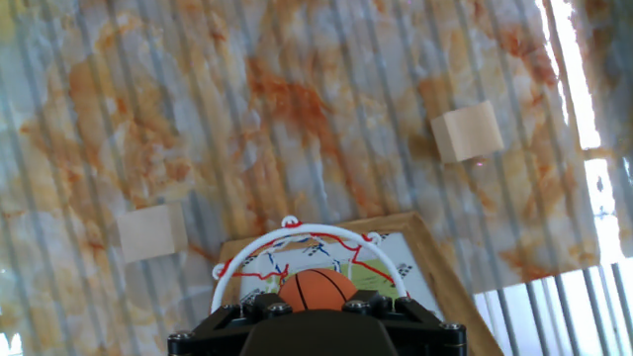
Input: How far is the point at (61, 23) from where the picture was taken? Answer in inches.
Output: 22.7 in.
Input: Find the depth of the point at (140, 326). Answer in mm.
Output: 585 mm.
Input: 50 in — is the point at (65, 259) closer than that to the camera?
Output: Yep.
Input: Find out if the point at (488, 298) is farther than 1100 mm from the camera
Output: Nope.
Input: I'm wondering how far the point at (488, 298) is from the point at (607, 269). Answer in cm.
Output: 16.9 cm.
